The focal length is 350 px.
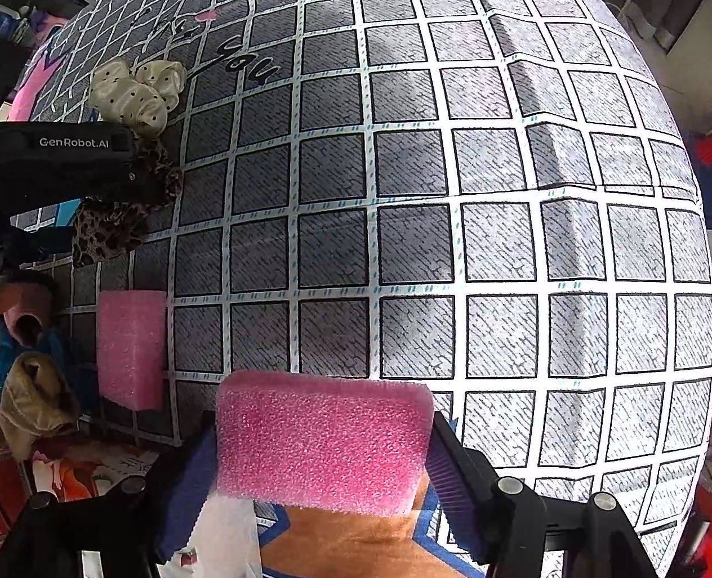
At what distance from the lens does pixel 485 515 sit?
2.52 inches

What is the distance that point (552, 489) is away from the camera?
0.446ft

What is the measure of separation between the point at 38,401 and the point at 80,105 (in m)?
0.302

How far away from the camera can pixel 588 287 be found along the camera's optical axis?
143mm

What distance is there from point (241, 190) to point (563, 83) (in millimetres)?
203

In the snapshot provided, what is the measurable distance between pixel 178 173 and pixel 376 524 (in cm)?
24.0

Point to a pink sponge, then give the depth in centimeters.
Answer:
(324, 437), 9.7 centimeters

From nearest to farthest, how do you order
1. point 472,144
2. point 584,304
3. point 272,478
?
1. point 272,478
2. point 584,304
3. point 472,144

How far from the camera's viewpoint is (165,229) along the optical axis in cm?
20.0

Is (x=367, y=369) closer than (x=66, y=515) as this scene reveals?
No

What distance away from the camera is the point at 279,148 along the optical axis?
18.7 cm

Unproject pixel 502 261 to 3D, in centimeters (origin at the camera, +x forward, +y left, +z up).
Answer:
(15.7, -7.0, 1.4)

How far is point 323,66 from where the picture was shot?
0.187m

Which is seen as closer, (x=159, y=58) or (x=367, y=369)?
(x=367, y=369)

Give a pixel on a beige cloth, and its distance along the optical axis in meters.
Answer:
(31, 403), 0.138 meters

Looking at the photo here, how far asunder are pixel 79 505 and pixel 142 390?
137 mm

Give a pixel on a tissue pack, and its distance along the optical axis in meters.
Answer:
[217, 577], 0.120 meters

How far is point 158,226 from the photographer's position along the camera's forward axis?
0.661 feet

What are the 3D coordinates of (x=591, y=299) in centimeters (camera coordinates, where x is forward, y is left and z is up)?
(14.2, -11.5, -0.2)

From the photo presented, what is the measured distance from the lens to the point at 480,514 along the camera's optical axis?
64 mm
